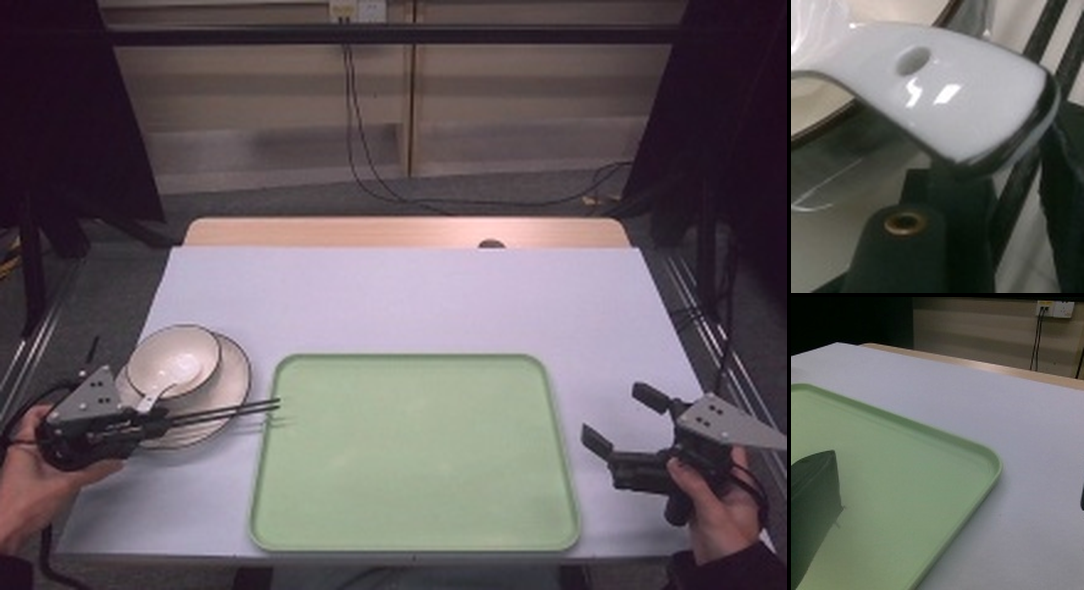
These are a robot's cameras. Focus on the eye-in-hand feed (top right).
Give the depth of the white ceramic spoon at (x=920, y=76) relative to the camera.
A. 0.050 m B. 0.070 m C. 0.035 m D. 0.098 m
B
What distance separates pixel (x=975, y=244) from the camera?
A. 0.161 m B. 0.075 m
B
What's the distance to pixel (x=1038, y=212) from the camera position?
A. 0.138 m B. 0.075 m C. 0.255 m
A
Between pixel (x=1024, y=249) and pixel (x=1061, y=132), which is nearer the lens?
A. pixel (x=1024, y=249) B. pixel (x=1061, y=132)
B
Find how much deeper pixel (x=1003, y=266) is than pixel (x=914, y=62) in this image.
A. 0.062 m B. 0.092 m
A
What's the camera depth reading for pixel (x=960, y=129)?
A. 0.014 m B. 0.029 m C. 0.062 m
C
